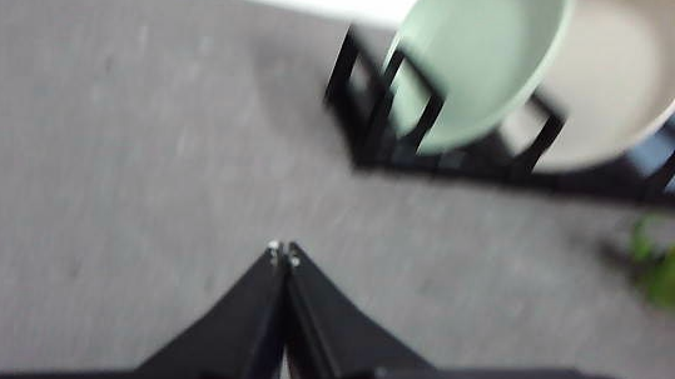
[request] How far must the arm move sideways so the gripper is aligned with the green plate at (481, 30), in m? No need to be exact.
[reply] 0.18 meters to the right.
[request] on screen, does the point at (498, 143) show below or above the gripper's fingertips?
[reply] Above.
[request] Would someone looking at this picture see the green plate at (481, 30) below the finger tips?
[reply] No.
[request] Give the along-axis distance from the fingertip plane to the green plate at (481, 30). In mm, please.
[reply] 407 millimeters.
